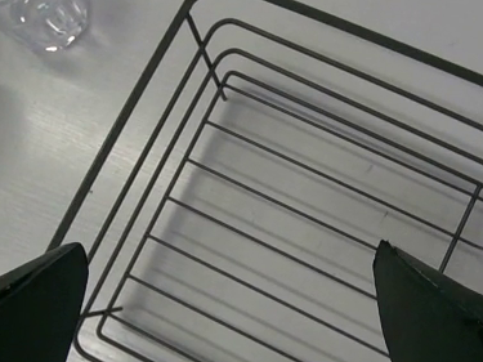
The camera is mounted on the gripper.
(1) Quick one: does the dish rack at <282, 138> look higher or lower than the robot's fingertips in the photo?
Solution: higher
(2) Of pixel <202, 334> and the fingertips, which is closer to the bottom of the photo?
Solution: pixel <202, 334>
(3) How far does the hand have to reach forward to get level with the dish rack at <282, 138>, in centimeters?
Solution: 19.3 centimeters
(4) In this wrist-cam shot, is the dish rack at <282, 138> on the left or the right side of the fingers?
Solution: right
